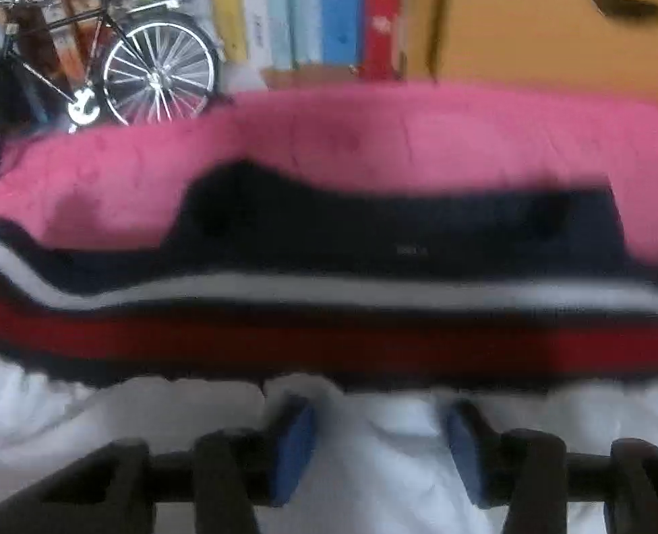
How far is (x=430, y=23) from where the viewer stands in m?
0.233

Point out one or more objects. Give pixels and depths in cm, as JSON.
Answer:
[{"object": "model bicycle", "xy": [116, 56], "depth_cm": 23.3}]

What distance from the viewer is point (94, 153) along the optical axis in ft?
0.782

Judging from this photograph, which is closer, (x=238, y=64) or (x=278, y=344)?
(x=278, y=344)

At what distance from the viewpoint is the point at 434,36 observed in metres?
0.239

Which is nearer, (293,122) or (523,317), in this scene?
(523,317)

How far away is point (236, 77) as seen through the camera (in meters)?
0.282

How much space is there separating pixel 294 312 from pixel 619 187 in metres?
0.174

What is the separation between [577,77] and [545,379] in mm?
195

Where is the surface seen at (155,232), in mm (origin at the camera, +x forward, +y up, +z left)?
(216, 16, 77)

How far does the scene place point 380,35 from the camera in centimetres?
24.5

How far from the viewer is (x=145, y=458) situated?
0.086 metres

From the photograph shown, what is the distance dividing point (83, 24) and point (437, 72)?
19.6cm

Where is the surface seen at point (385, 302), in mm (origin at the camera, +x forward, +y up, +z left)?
(155, -11, -17)

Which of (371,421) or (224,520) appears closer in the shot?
(224,520)

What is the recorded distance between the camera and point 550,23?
0.729 feet

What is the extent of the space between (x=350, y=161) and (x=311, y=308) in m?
0.098

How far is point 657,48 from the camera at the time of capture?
22.7 cm
